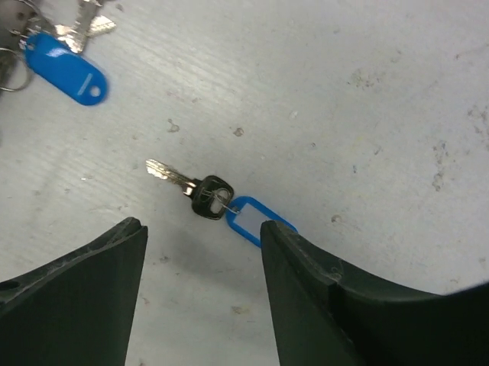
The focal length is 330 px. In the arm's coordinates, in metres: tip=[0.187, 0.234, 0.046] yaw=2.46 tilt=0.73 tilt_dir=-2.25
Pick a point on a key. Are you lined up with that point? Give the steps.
Key: pixel (209, 192)
Where the gripper would land if lowered vertically: (202, 203)
Gap right in the picture ~ 0.004 m
Gap up in the picture ~ 0.007 m
Picture right, in the arm's axes = (cos(yaw), sin(yaw)) = (cos(2.46), sin(2.46)) = (-0.777, 0.630)
Picture up, in the arm's axes = (-sin(yaw), cos(yaw)) = (-0.630, -0.777)
Move = gap right * picture right + gap up * picture up = 0.004 * (-0.777, 0.630) + 0.007 * (-0.630, -0.777) = (-0.008, -0.003) m
New position = tip + move = (0.187, 0.234) + (-0.008, -0.003) = (0.179, 0.231) m
Distance to move = sqrt((-0.008)**2 + (-0.003)**2) = 0.009 m
Lined up (within 0.02 m)? 0.009 < 0.02, so yes
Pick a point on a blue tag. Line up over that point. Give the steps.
Blue tag: pixel (56, 64)
Where the gripper would land if lowered vertically: (202, 203)
Gap right in the picture ~ -0.079 m
Gap up in the picture ~ 0.077 m
Picture right, in the arm's axes = (cos(yaw), sin(yaw)) = (cos(2.46), sin(2.46)) = (-0.777, 0.630)
Picture up, in the arm's axes = (-sin(yaw), cos(yaw)) = (-0.630, -0.777)
Move = gap right * picture right + gap up * picture up = -0.079 * (-0.777, 0.630) + 0.077 * (-0.630, -0.777) = (0.013, -0.110) m
New position = tip + move = (0.187, 0.234) + (0.013, -0.110) = (0.200, 0.124) m
Distance to move = sqrt(0.013**2 + (-0.110)**2) = 0.111 m
Lined up before moving (within 0.02 m)? 0.111 >= 0.02, so no
